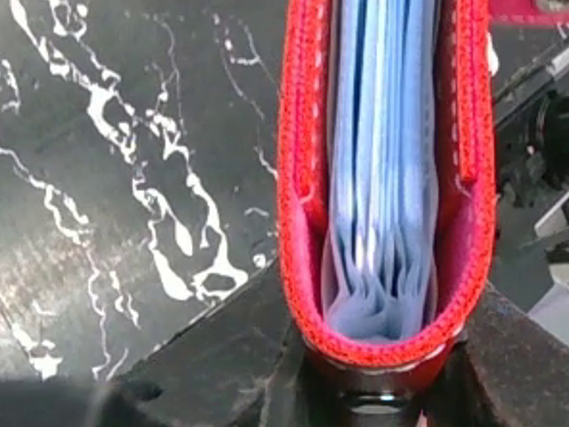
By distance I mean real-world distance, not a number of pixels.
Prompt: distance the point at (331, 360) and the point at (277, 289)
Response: Just about 2.4cm.

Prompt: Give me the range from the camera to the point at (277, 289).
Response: It's about 11.0cm away.

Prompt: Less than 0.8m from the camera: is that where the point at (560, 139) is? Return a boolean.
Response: True

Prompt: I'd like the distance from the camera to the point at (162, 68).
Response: I'd say 38.7cm.

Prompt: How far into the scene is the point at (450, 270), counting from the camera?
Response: 8.7cm.

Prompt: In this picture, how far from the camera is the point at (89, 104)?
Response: Roughly 36.7cm from the viewpoint.

